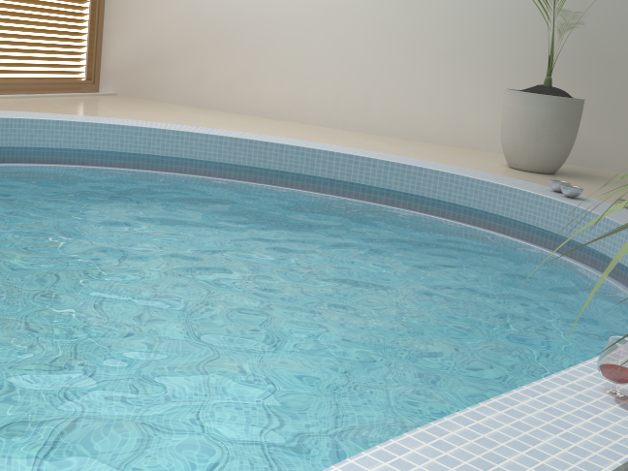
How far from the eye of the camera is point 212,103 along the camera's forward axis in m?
9.11

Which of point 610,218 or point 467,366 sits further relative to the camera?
point 610,218

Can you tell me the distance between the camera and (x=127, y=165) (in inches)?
255

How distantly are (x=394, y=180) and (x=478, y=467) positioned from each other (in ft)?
14.9

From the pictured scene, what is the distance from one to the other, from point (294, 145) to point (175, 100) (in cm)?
332

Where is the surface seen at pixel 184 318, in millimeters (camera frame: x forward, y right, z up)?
(3317, -495, -317)

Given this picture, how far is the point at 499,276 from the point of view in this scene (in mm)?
4535

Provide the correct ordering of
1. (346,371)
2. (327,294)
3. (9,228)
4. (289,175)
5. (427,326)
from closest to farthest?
(346,371) → (427,326) → (327,294) → (9,228) → (289,175)

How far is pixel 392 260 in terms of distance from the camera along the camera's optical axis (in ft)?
15.1

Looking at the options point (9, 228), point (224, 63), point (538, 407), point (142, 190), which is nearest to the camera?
point (538, 407)

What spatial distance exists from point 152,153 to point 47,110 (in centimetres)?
142

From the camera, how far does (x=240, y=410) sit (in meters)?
2.57

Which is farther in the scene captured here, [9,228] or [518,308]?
[9,228]

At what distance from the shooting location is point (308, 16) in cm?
860

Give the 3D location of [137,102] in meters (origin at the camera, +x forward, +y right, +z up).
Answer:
(8.97, -1.84, 1.39)

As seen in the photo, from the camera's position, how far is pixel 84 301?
3373 millimetres

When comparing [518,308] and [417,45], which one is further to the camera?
[417,45]

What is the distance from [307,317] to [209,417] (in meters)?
1.05

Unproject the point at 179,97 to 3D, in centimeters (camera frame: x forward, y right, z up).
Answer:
(923, -144, 148)

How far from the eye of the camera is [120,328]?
3135 mm

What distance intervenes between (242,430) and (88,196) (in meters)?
3.21

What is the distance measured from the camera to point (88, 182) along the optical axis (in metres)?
5.75

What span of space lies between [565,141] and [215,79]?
3.84m
